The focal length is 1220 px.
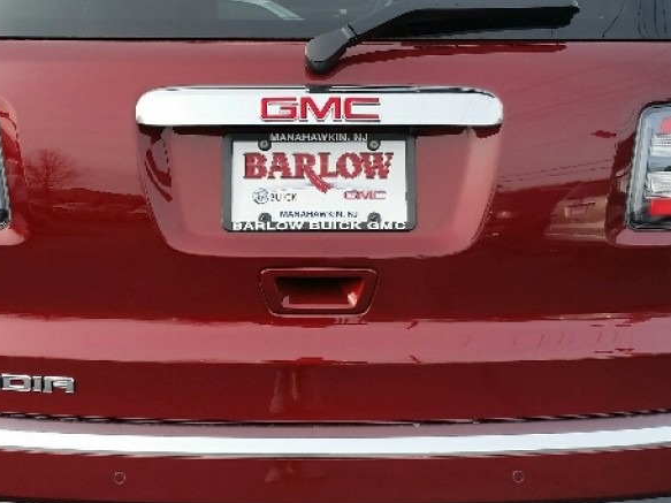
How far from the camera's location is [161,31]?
2.16 meters

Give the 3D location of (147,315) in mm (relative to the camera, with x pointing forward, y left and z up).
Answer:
(2131, 327, -112)

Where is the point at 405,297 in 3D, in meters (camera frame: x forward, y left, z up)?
(2.13, -0.12, -0.08)

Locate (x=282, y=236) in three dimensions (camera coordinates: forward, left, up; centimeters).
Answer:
(212, 9, 3)

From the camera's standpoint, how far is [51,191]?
2136 mm

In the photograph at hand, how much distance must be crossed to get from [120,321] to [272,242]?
11.8 inches

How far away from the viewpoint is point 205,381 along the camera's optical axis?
6.93 ft

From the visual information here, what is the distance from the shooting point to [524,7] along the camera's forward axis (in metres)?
2.17

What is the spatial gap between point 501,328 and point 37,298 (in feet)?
2.67

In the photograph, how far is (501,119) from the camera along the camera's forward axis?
6.99 ft

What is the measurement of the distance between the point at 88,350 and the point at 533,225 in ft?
2.65

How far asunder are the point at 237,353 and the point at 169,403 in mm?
147

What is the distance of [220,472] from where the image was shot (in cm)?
210

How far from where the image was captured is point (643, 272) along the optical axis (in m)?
2.18

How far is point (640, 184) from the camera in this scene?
2188 millimetres

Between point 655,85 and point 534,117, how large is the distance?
0.23 meters

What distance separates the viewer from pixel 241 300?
2124 mm

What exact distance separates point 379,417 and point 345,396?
70 mm
